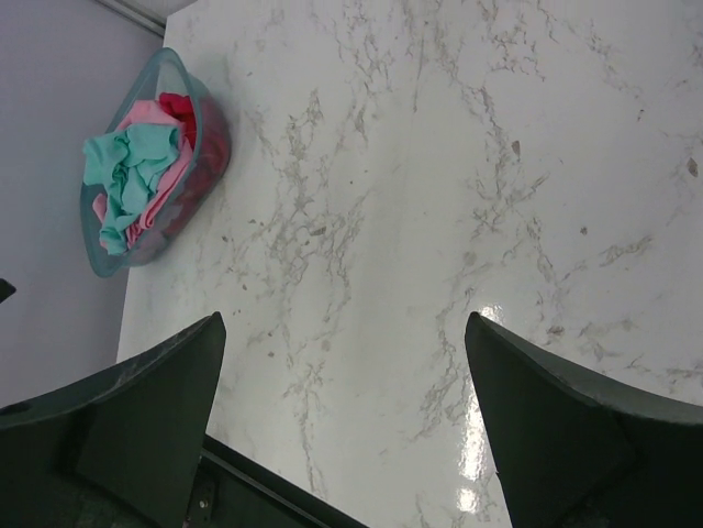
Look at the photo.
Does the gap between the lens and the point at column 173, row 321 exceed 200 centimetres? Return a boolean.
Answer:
False
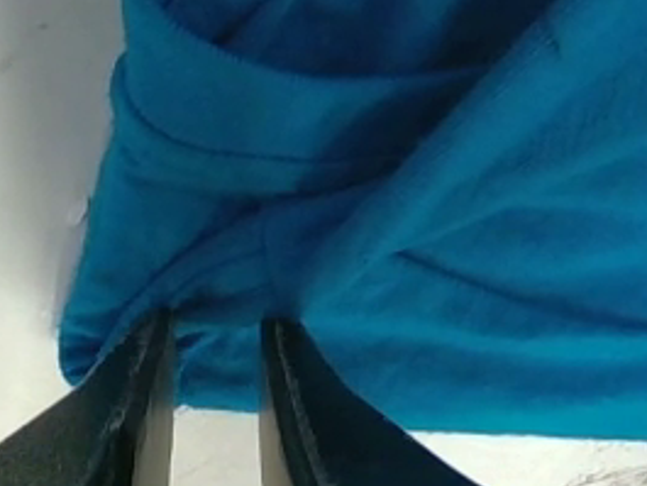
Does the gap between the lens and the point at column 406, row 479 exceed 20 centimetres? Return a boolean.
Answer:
False
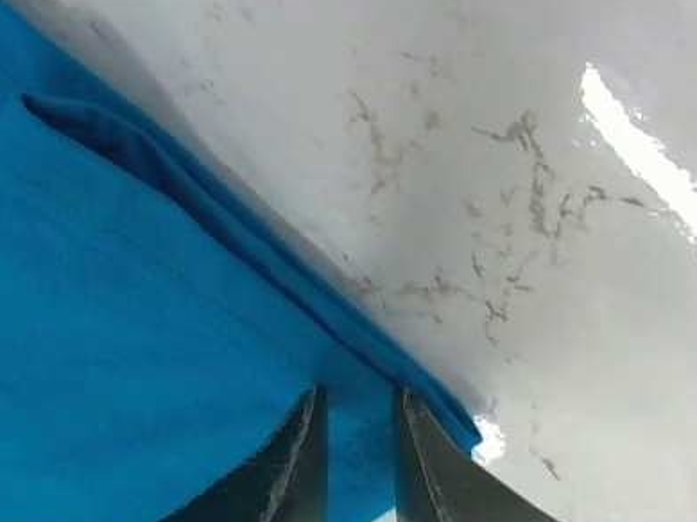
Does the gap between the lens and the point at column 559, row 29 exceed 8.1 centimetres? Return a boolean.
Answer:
True
